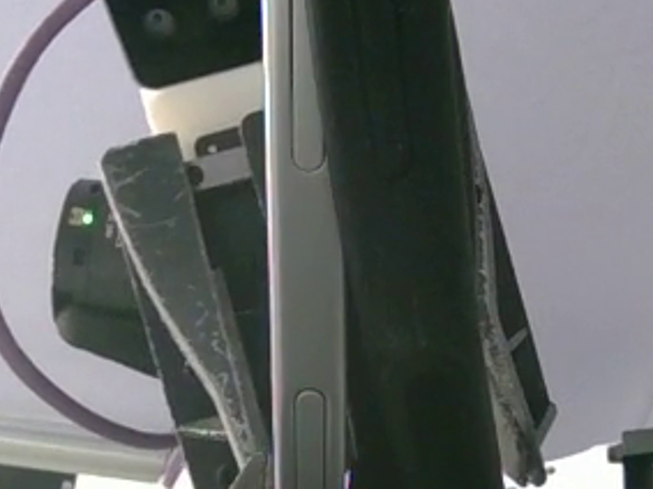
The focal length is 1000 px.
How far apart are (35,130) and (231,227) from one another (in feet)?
1.768

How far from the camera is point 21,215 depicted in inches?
31.34

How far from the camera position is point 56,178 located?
0.782m

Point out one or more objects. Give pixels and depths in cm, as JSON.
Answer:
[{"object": "black case", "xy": [395, 144], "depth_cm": 10.5}]

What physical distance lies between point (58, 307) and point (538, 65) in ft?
1.555

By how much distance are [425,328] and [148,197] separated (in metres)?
0.158

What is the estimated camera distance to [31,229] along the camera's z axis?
2.630ft

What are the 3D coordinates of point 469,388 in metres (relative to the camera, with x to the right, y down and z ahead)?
(0.016, 0.016, 0.112)

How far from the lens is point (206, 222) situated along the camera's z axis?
0.258m

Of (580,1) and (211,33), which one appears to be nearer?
(211,33)

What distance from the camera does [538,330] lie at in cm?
83.5

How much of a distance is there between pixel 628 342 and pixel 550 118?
0.220 metres

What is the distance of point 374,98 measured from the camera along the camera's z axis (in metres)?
0.103

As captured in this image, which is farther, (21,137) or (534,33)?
(21,137)

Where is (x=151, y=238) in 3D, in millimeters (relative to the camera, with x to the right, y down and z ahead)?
(-43, -1, 251)

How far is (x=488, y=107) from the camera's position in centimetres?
74.4

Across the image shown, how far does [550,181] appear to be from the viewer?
772 mm

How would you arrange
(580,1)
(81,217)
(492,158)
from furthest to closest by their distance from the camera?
1. (492,158)
2. (580,1)
3. (81,217)
